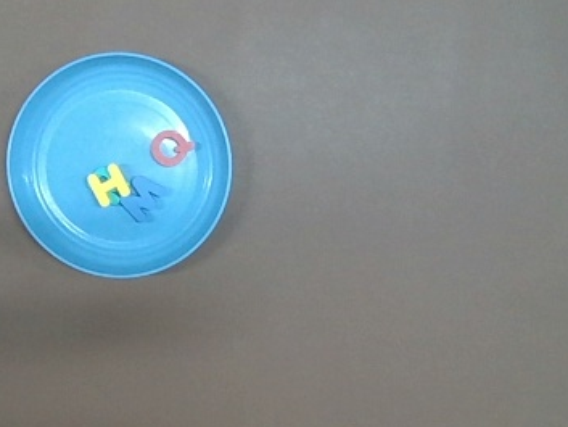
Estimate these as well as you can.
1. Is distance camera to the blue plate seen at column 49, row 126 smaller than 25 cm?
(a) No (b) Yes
(a)
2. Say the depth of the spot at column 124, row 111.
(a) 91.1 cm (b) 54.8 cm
(b)
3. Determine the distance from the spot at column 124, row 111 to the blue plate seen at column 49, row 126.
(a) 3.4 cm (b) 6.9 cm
(b)
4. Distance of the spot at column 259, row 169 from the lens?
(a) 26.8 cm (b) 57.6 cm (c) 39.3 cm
(b)
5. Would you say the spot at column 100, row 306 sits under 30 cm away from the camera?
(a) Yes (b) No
(b)
